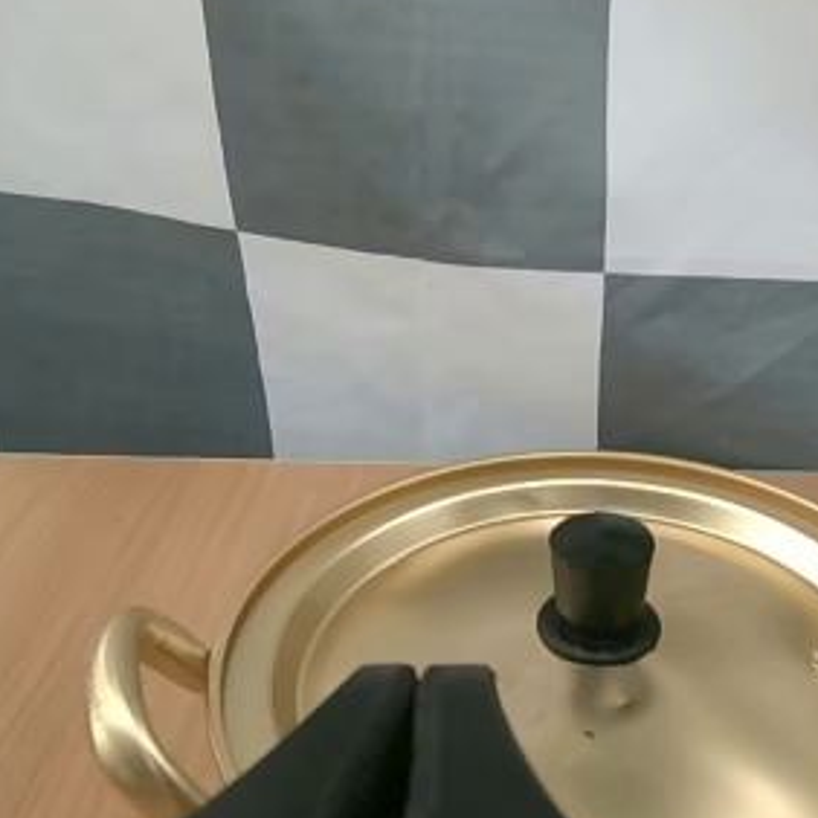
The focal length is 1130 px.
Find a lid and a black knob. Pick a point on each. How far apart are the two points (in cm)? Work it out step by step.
Lid: at (767, 735), depth: about 23.2 cm
Black knob: at (598, 619), depth: about 24.3 cm
Gap in the image plane: about 4.1 cm
Depth gap = 24.3 - 23.2 = 1.1 cm
Straight-line distance = sqrt(gap in the image plane^2 + depth gap^2) = sqrt(4.1^2 + 1.1^2) = 4.2 cm
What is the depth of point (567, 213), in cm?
44.7
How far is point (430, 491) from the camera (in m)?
0.310
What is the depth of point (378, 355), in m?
0.485
